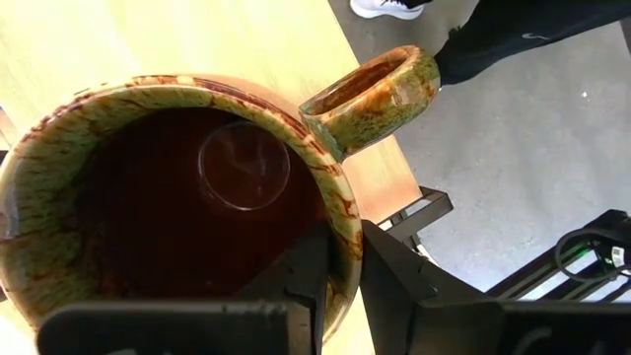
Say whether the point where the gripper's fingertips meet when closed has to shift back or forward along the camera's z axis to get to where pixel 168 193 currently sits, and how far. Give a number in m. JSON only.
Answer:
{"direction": "forward", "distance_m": 0.030}

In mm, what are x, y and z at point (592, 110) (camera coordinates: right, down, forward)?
(1155, -291, 1328)

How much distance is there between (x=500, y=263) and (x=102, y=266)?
4.953 ft

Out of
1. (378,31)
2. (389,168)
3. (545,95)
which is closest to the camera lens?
(389,168)

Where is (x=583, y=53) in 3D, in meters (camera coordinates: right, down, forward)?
(1.084, -0.516, 1.289)

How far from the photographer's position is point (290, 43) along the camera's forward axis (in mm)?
213

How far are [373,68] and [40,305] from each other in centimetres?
12.3

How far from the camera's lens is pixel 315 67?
0.218 metres

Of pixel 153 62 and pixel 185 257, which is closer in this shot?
pixel 185 257

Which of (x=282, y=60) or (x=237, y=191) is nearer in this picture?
(x=237, y=191)

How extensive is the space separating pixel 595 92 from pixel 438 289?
1740 mm

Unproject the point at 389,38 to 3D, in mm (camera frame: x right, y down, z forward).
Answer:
(262, -511, 1151)

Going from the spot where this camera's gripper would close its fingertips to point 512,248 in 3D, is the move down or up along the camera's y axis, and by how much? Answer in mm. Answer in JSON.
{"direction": "down", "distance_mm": 270}

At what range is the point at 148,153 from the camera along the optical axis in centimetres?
12.5

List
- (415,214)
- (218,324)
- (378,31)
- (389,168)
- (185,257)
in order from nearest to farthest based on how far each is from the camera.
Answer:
(218,324)
(185,257)
(415,214)
(389,168)
(378,31)

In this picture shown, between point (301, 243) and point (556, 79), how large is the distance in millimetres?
1600

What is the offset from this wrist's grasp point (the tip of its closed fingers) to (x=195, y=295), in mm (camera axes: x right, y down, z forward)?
(-58, 27, 16)

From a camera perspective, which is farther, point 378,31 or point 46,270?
point 378,31

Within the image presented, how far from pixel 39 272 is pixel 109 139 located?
0.044 metres

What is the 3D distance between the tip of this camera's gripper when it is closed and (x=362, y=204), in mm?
119

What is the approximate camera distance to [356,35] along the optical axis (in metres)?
1.128

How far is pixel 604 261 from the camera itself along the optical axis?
1.165ft

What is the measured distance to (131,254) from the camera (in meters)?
0.124

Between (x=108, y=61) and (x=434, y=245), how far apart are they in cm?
126.1

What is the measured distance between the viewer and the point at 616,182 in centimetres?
138.5

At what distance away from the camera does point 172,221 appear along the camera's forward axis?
14.0 centimetres

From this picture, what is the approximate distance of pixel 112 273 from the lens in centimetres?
11.5
